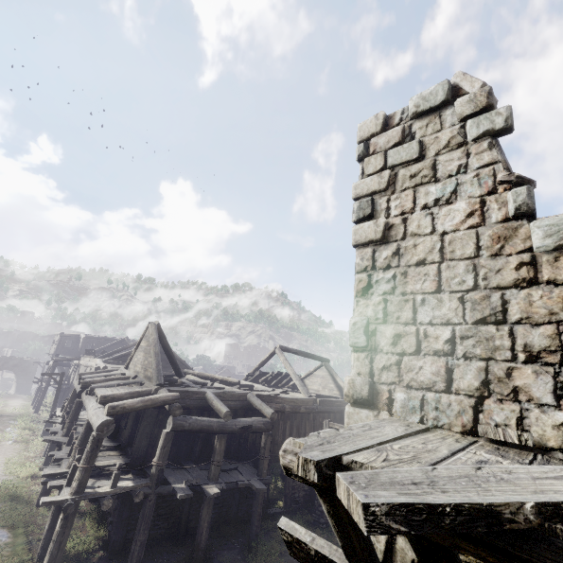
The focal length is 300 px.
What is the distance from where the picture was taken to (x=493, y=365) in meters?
3.37

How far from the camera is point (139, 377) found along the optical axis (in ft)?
54.3

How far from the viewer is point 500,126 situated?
394 centimetres

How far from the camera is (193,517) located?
13.2 metres

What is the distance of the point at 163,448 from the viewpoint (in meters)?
11.1

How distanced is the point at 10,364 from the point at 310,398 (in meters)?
52.8

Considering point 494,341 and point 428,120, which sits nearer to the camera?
point 494,341

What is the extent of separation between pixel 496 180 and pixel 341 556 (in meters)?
4.57

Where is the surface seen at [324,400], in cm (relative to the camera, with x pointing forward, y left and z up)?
(1878, -266, -743)

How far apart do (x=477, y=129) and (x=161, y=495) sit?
44.6 feet

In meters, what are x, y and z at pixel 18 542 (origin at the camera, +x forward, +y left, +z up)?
(11.18, 9.68, -9.62)

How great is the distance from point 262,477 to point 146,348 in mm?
9307

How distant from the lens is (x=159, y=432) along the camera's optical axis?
517 inches

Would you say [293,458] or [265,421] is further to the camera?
[265,421]

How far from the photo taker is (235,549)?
1233 cm

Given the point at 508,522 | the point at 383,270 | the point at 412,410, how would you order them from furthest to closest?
1. the point at 383,270
2. the point at 412,410
3. the point at 508,522

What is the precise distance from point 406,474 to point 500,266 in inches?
114

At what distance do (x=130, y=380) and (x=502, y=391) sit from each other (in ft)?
56.8

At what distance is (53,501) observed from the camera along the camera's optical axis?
908cm

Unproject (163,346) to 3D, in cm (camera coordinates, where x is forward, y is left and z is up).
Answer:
(1901, 740, -410)

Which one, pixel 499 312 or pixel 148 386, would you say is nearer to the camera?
pixel 499 312

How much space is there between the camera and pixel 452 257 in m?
3.95

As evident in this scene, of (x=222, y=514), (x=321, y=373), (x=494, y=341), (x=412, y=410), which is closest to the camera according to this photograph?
(x=494, y=341)
